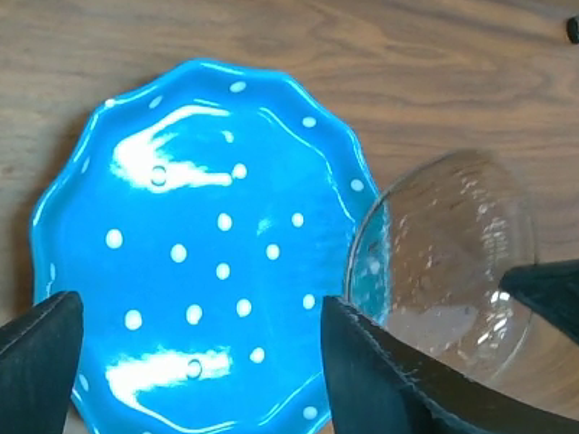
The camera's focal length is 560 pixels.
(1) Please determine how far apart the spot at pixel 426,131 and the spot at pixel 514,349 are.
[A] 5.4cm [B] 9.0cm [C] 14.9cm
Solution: C
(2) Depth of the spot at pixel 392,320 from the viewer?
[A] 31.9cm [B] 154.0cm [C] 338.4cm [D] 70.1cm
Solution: A
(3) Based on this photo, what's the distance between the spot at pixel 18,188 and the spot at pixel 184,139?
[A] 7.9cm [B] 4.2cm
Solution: A
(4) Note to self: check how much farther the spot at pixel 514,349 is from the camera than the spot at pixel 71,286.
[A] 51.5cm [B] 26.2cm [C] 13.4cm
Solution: C
